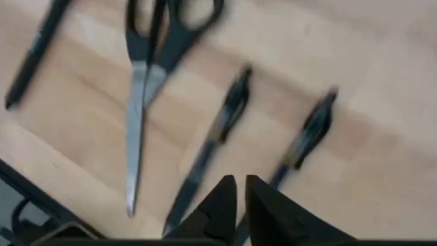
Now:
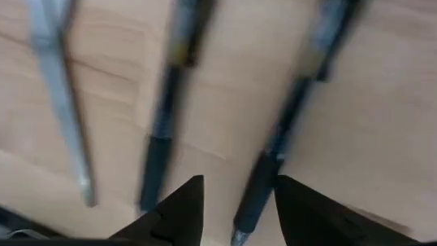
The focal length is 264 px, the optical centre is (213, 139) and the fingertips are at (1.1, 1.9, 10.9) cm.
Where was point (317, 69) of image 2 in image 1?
[294, 162]
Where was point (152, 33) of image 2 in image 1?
[203, 119]
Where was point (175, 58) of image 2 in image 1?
[214, 137]
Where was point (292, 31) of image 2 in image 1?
[284, 138]
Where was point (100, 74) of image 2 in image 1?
[162, 133]
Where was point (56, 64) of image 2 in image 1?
[136, 121]
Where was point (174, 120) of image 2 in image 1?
[204, 172]
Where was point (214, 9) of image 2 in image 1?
[243, 114]
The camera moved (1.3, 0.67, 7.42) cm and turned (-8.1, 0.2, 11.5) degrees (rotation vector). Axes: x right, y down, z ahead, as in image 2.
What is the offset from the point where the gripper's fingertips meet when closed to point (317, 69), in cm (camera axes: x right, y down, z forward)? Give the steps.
Match in image 1: (294, 162)
Lens distortion: small
Corrected for the turn = (294, 162) rotated by (8.1, -0.2, -11.5) degrees = (292, 108)
Shift in y = 108 − 69 = 39 px
Pixels from centre = 108 − 139 = -31 px
Depth = (focal length × move down − pixels from centre × move ahead) ÷ shift = (264 × 0.67 − (-31) × 7.42) ÷ 39 = (176.88 − (-230.02)) ÷ 39 = 406.9 ÷ 39 = 10.4 cm
Right of the camera = (x − centre x) × depth ÷ focal length = (317 − 213) × 10.4 ÷ 264 = 4.1 cm
Down from the camera = (y − centre y) × depth ÷ focal length = (69 − 139) × 10.4 ÷ 264 = -2.8 cm
Offset = (right, down, depth) − fingertips = (4.1, -2.8, 10.4) − (1.1, 1.9, 10.9) = (3.0, -4.7, -0.5) cm
Would closing now pinch that exact spot? no
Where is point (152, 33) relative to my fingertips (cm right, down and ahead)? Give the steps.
Match in image 1: (203, 119)
Lens distortion: small
Corrected for the turn = (203, 119) rotated by (8.1, -0.2, -11.5) degrees = (194, 84)
Shift in y = 84 − 33 = 51 px
Pixels from centre = 84 − 139 = -55 px
Depth = (focal length × move down − pixels from centre × move ahead) ÷ shift = (264 × 0.67 − (-55) × 7.42) ÷ 51 = (176.88 − (-408.1)) ÷ 51 = 584.98 ÷ 51 = 11.5 cm
Right of the camera = (x − centre x) × depth ÷ focal length = (152 − 213) × 11.5 ÷ 264 = -2.7 cm
Down from the camera = (y − centre y) × depth ÷ focal length = (33 − 139) × 11.5 ÷ 264 = -4.6 cm
Offset = (right, down, depth) − fingertips = (-2.7, -4.6, 11.5) − (1.1, 1.9, 10.9) = (-3.8, -6.5, 0.6) cm
Would closing now pinch that exact spot? no
